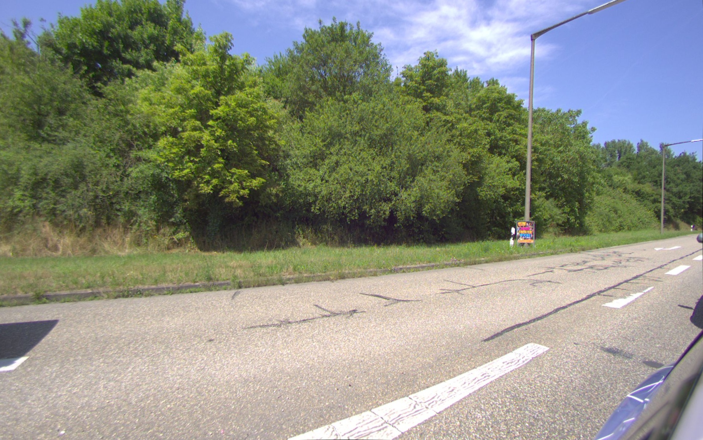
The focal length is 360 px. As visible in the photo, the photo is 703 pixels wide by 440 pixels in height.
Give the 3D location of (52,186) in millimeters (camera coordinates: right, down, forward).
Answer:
(-10062, -949, 12422)

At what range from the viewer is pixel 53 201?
12.0m

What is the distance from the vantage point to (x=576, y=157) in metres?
29.1

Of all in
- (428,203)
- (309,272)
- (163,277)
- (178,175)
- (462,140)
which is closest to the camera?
(163,277)

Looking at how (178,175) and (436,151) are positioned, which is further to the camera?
(436,151)

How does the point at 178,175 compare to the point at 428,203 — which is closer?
the point at 178,175

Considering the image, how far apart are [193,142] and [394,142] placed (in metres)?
7.98

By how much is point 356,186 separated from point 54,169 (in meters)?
10.1

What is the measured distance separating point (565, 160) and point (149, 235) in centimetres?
2956

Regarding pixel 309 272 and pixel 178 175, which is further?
pixel 178 175

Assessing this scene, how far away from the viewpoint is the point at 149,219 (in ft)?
42.2

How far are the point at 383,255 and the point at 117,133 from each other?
10.8 meters

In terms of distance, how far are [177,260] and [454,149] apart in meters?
11.8

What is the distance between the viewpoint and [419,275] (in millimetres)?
8801

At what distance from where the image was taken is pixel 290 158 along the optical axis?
16343 millimetres

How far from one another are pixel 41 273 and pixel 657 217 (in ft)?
220

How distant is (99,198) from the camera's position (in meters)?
12.4

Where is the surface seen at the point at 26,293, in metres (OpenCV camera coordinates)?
(-5.19, 1.21, 5.88)

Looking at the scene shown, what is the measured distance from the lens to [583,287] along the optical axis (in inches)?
304

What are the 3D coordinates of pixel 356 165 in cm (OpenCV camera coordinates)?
(39, -194, 1442)

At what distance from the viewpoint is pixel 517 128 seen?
22.1 meters

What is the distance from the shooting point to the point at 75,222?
12234 millimetres

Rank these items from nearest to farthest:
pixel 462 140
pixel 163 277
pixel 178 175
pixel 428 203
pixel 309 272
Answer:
pixel 163 277, pixel 309 272, pixel 178 175, pixel 428 203, pixel 462 140
